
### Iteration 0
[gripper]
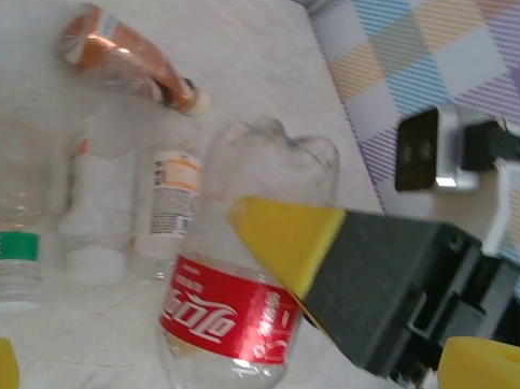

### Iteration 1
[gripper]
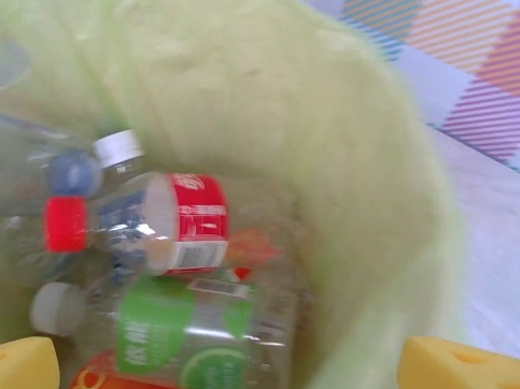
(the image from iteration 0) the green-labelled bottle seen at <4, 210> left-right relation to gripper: left
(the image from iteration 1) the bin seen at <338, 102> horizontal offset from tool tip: right: 0.056 meters
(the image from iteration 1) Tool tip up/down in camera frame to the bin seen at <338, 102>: up
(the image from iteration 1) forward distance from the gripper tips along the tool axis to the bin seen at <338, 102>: 0.139 meters
